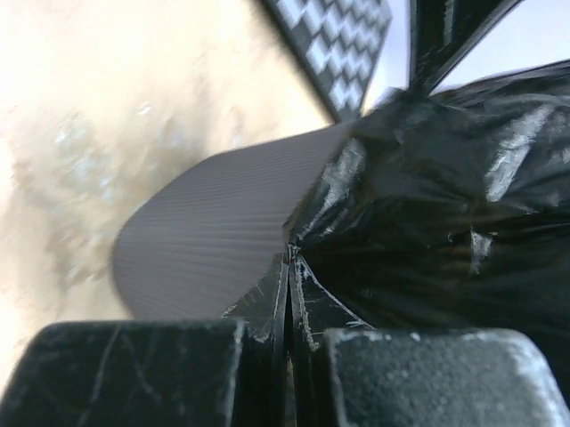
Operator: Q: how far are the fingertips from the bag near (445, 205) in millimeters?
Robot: 70
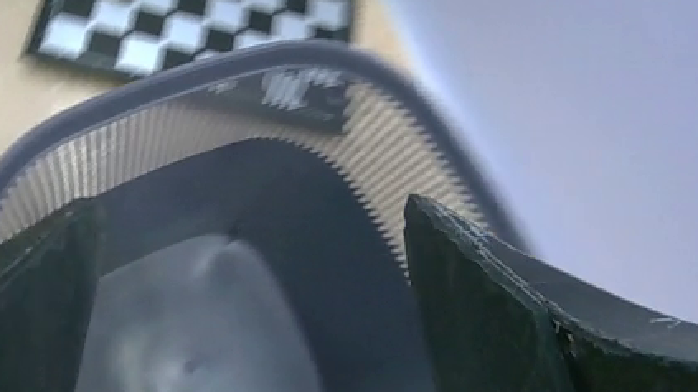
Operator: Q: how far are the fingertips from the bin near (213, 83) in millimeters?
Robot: 183
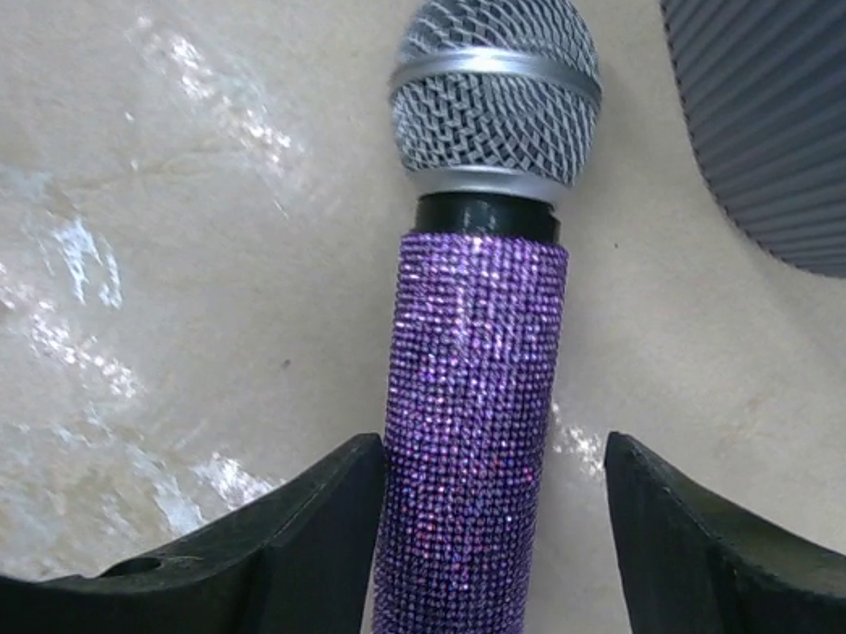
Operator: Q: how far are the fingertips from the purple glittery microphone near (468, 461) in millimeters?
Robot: 14
